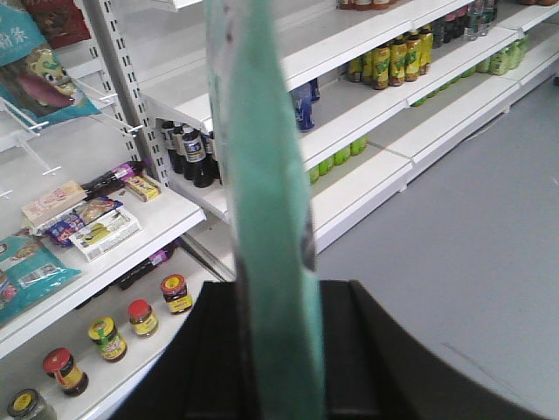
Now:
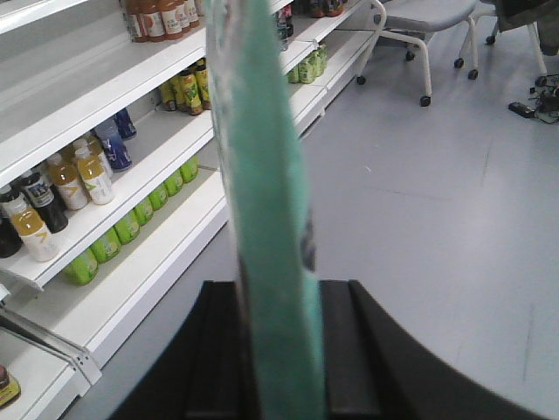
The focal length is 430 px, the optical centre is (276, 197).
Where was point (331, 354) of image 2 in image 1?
on the gripper
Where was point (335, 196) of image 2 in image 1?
[508, 202]
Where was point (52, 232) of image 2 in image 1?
hidden
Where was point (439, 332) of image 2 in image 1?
out of view
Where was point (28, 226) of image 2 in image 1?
hidden
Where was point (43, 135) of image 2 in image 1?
hidden
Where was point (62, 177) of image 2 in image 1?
hidden
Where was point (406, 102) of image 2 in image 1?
out of view
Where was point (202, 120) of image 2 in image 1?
[385, 96]
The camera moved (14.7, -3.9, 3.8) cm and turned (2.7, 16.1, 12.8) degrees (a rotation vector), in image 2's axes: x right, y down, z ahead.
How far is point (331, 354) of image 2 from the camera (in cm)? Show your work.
In image 1: it moves with the camera, so can't triangulate
Estimated depth ≈ 9.1 cm
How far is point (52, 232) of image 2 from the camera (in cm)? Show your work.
In image 1: hidden, so can't triangulate
Estimated depth ≈ 121.4 cm
